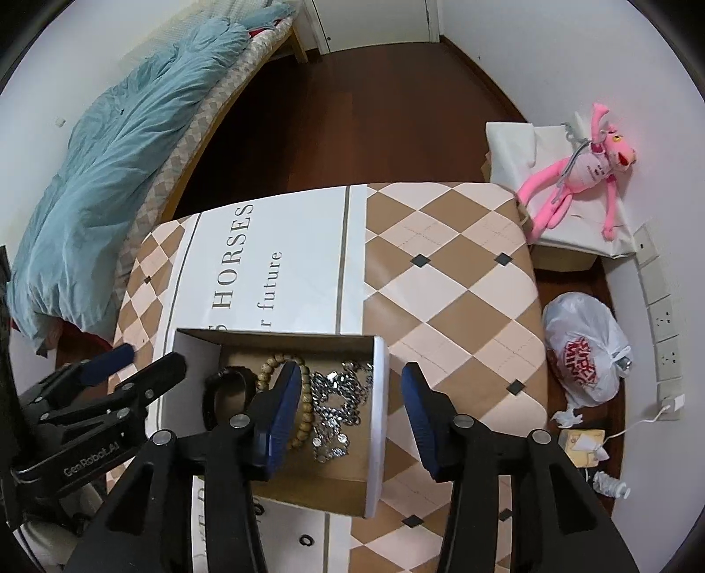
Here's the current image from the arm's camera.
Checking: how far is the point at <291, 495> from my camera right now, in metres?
~0.152 m
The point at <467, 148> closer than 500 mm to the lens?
no
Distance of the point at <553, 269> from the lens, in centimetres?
~55.2 cm
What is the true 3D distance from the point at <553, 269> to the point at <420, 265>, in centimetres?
~54.6 cm
